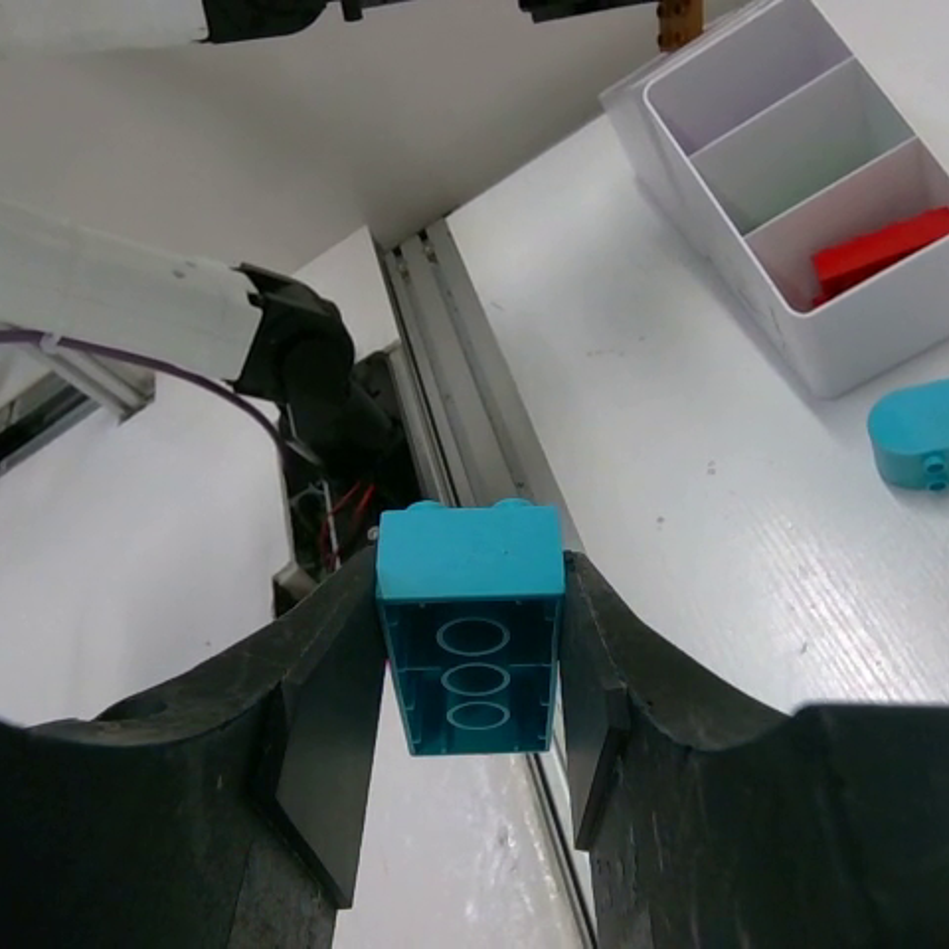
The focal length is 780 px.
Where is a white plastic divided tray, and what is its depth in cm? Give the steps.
Location: (760, 137)
Endpoints: (691, 46), (926, 346)
Size in pixels = √((926 - 691)² + (346 - 46)²) = 381 px
True size ≈ 20.1 cm
Distance = focal length · true size / size in pixels = 780 · 20.1 / 381 = 41.1 cm
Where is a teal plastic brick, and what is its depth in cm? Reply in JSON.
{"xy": [471, 578], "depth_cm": 12.8}
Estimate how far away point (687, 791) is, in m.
0.047
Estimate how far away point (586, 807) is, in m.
0.092
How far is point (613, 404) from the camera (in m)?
0.489
